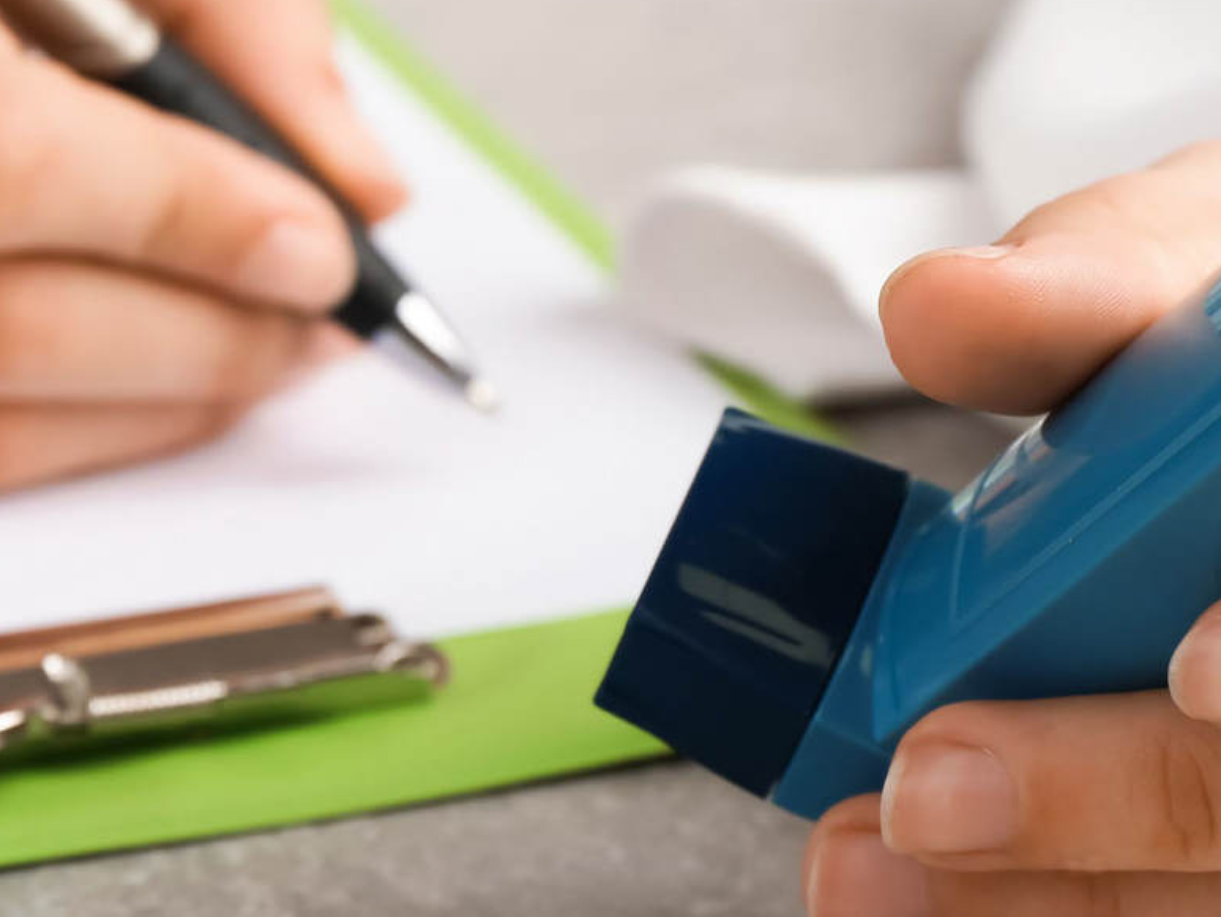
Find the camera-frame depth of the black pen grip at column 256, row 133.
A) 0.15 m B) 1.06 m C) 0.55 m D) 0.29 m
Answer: D
